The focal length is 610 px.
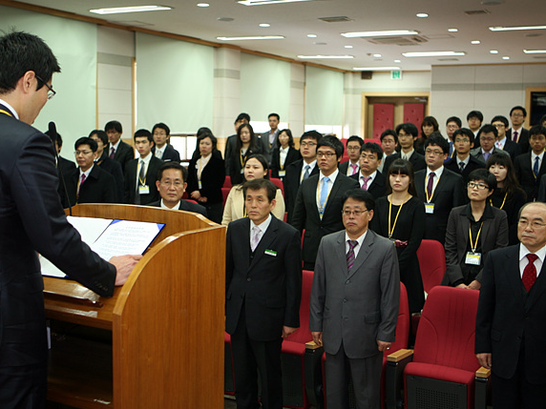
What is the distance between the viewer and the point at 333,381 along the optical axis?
11.4 feet

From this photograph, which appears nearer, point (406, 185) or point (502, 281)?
point (502, 281)

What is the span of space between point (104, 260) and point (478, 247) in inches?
136

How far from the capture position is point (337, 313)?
3453 millimetres

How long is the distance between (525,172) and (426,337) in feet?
11.8

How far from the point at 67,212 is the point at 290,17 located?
8286 millimetres

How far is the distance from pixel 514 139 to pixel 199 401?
868 centimetres

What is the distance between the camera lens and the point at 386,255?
3.43 metres

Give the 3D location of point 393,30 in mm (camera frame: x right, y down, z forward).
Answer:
(2277, -3294, 11428)

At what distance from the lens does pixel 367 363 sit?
135 inches

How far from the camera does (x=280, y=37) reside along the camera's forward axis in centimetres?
1264

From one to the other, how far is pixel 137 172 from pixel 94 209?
16.3 ft

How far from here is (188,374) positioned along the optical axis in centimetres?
204

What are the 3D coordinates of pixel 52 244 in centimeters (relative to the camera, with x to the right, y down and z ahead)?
(-58, 11, 161)

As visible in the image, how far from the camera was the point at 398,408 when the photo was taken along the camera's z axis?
11.9ft

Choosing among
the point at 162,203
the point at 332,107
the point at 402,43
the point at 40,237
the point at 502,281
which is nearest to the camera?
the point at 40,237

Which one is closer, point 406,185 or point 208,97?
point 406,185

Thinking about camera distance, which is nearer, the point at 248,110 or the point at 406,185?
the point at 406,185

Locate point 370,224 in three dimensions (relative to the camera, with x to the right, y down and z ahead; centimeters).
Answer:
(80, 16, 499)

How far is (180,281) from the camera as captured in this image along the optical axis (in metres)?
1.97

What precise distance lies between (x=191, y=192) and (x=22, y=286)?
607 centimetres

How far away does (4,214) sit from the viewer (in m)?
1.61

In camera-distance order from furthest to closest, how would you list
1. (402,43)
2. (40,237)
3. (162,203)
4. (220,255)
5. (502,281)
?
(402,43) → (162,203) → (502,281) → (220,255) → (40,237)
